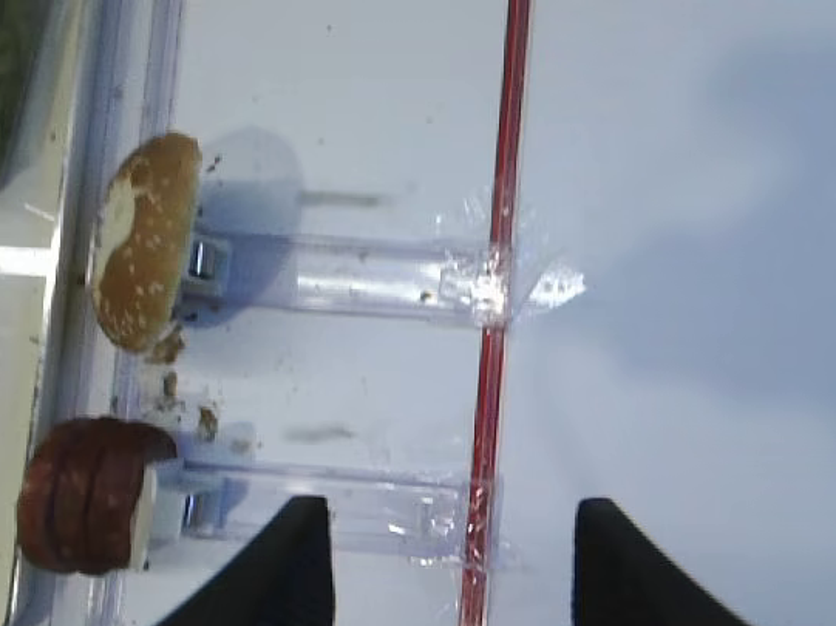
Input: Operator question: is the patties to the gripper's left in this view?
A) No B) Yes
Output: B
Input: What's the along-axis gap between the gripper tips and the patties?
A) 12.7 inches B) 27.7 inches C) 60.5 inches D) 5.8 inches
Output: D
